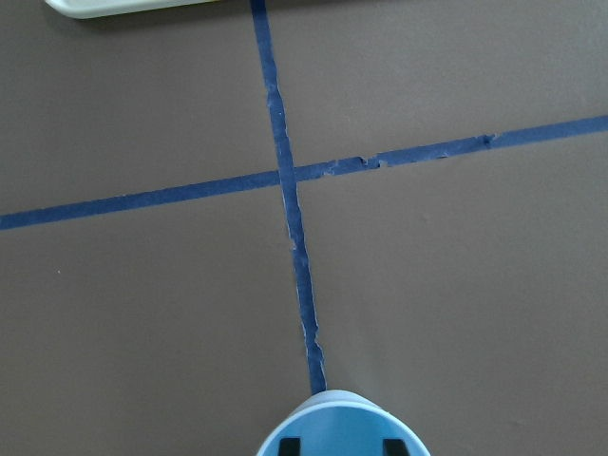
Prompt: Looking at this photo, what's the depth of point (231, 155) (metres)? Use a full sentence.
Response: From where the picture was taken, point (231, 155) is about 0.282 m away.

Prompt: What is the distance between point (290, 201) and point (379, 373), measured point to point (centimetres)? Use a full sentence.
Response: The 3D distance between point (290, 201) and point (379, 373) comes to 11.6 cm.

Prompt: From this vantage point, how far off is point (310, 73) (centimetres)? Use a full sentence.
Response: Point (310, 73) appears at a camera distance of 29.0 cm.

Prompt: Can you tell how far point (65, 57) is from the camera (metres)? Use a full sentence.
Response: The range from the camera to point (65, 57) is 0.301 m.

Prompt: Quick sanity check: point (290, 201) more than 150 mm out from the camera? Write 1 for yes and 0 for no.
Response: 1

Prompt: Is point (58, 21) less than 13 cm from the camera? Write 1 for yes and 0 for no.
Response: 0

